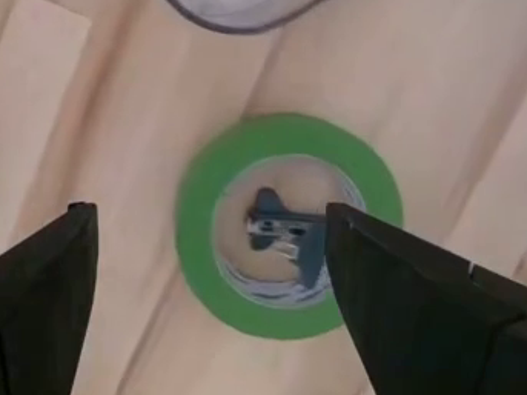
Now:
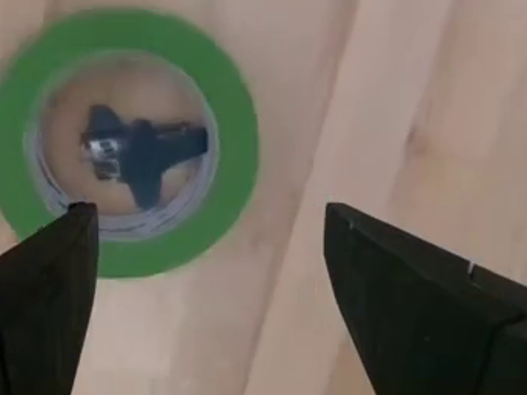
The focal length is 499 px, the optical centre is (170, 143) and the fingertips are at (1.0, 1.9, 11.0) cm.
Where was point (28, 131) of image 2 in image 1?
[220, 205]
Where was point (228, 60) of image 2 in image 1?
[386, 171]
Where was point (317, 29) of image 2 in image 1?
[460, 160]
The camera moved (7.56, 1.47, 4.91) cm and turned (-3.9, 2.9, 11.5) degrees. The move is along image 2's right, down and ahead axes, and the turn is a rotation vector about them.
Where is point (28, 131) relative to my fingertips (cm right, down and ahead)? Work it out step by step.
Match in image 1: (220, 205)
Lens distortion: small
Without the rotation = (220, 205) rotated by (3.9, -2.9, -11.5) degrees = (202, 162)
Shift in x = 202 - 28 = 174 px
Pixels from centre = 202 - 170 = 32 px
Depth = (focal length * move right - pixels from centre * move ahead) / shift = (499 * 7.56 - 32 * 4.91) / 174 = (3772.44 - 157.12) / 174 = 3615.32 / 174 = 20.8 cm
Right of the camera = (x - centre x) * depth / focal length = (28 - 170) * 20.8 / 499 = -5.9 cm
Down from the camera = (y - centre y) * depth / focal length = (131 - 143) * 20.8 / 499 = -0.5 cm
Offset = (right, down, depth) - fingertips = (-5.9, -0.5, 20.8) - (1.0, 1.9, 11.0) = (-6.9, -2.4, 9.8) cm
Between the fingers? no
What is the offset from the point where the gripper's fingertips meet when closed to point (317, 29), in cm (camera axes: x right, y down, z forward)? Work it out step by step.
Match in image 1: (460, 160)
Lens distortion: small
Without the rotation = (460, 160) rotated by (3.9, -2.9, -11.5) degrees = (423, 72)
Shift in x = 423 - 317 = 106 px
Pixels from centre = 423 - 170 = 253 px
Depth = (focal length * move right - pixels from centre * move ahead) / shift = (499 * 7.56 - 253 * 4.91) / 106 = (3772.44 - 1242.23) / 106 = 2530.21 / 106 = 23.9 cm
Right of the camera = (x - centre x) * depth / focal length = (317 - 170) * 23.9 / 499 = 7.0 cm
Down from the camera = (y - centre y) * depth / focal length = (29 - 143) * 23.9 / 499 = -5.5 cm
Offset = (right, down, depth) - fingertips = (7.0, -5.5, 23.9) - (1.0, 1.9, 11.0) = (6.0, -7.4, 12.9) cm
Between the fingers? no
